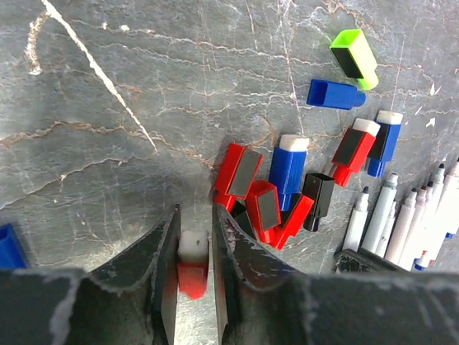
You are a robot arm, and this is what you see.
1. How far off is the blue cap seen at (377, 167) from the hand's fingertips?
A) 326 millimeters B) 204 millimeters C) 127 millimeters D) 522 millimeters
C) 127 millimeters
